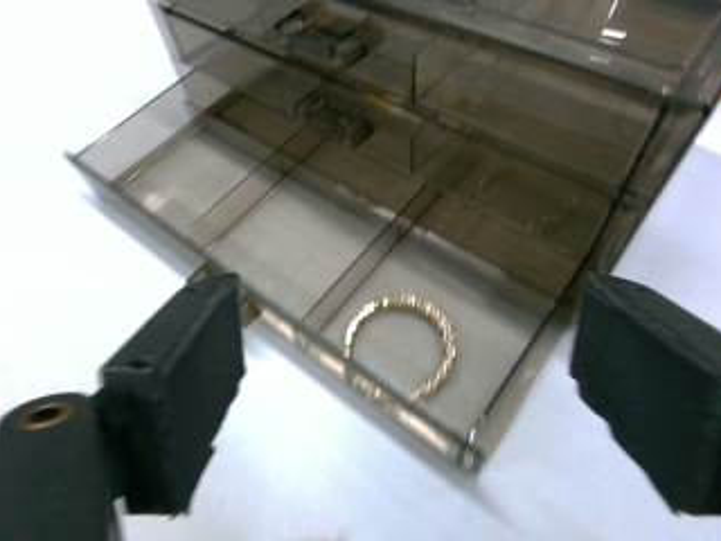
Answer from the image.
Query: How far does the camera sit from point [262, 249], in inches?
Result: Roughly 8.9 in.
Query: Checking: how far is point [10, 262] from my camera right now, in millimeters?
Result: I'd say 235 mm.
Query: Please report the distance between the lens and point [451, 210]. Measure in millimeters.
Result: Point [451, 210] sits about 228 mm away.
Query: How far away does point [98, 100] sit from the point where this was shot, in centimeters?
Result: The camera is 30.6 cm from point [98, 100].
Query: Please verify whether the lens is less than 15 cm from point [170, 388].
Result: Yes
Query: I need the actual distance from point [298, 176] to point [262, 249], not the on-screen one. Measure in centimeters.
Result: Best guess: 4.5 cm.
